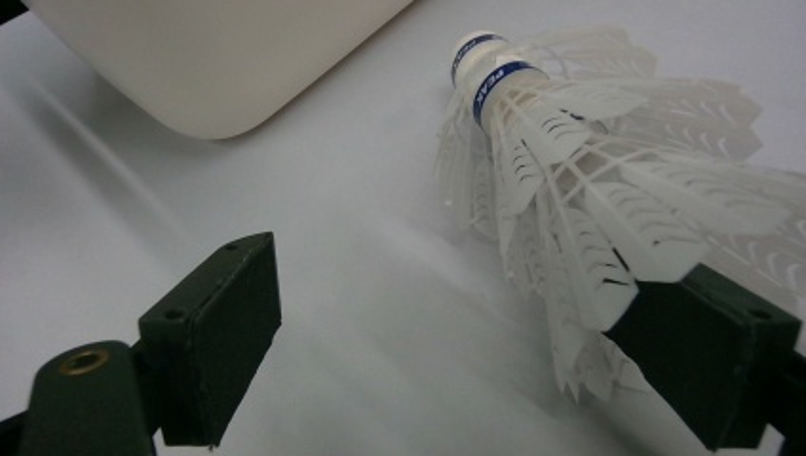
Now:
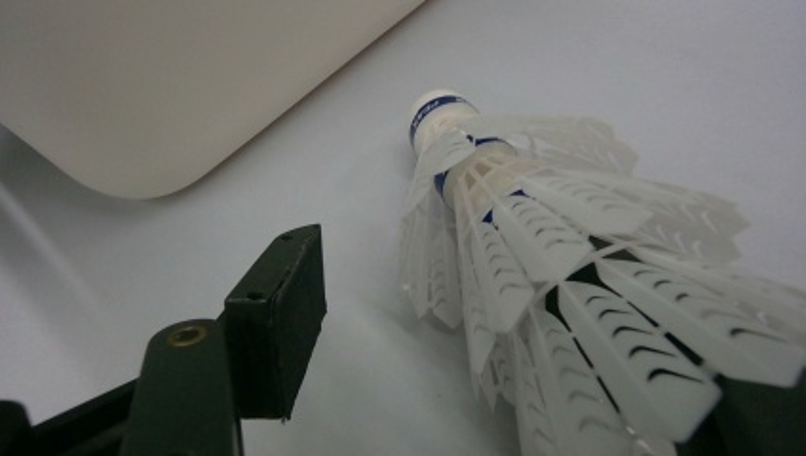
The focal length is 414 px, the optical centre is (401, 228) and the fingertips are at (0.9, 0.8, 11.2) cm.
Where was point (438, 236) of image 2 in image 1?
[480, 164]
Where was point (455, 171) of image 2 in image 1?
[490, 101]
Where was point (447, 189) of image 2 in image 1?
[484, 118]
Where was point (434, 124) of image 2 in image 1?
[471, 61]
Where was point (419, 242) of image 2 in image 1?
[461, 167]
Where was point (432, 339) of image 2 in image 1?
[476, 249]
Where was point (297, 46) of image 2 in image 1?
out of view
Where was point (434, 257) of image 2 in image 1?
[476, 181]
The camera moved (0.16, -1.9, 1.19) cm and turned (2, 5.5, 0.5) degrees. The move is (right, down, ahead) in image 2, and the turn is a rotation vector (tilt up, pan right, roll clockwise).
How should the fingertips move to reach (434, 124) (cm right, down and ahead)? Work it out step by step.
In image 1: (471, 61)
Lens distortion: small
Corrected for the turn = (471, 61) rotated by (-2, -5.5, -0.5) degrees = (429, 79)
Disparity in y = 79 - 124 = -45 px
Pixels from centre = 79 - 228 = -149 px
Depth = (focal length * move down - pixels from centre * move ahead) / disparity = (414 * (-1.9) - (-149) * 1.19) / (-45) = (-786.6 - (-177.31)) / (-45) = -609.29 / (-45) = 13.5 cm
Right of the camera = (x - centre x) * depth / focal length = (434 - 401) * 13.5 / 414 = 1.1 cm
Down from the camera = (y - centre y) * depth / focal length = (124 - 228) * 13.5 / 414 = -3.4 cm
From the fingertips = (right, down, depth) - fingertips = (1.1, -3.4, 13.5) - (0.9, 0.8, 11.2) = (0.2, -4.2, 2.3) cm
Would the fingertips close on that exact spot? no
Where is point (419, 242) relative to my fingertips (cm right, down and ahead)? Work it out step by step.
In image 1: (461, 167)
Lens distortion: small
Corrected for the turn = (461, 167) rotated by (-2, -5.5, -0.5) degrees = (420, 182)
Disparity in y = 182 - 242 = -60 px
Pixels from centre = 182 - 228 = -46 px
Depth = (focal length * move down - pixels from centre * move ahead) / disparity = (414 * (-1.9) - (-46) * 1.19) / (-60) = (-786.6 - (-54.74)) / (-60) = -731.86 / (-60) = 12.2 cm
Right of the camera = (x - centre x) * depth / focal length = (419 - 401) * 12.2 / 414 = 0.5 cm
Down from the camera = (y - centre y) * depth / focal length = (242 - 228) * 12.2 / 414 = 0.4 cm
From the fingertips = (right, down, depth) - fingertips = (0.5, 0.4, 12.2) - (0.9, 0.8, 11.2) = (-0.4, -0.4, 1.0) cm
Would the fingertips close on that exact spot? maybe
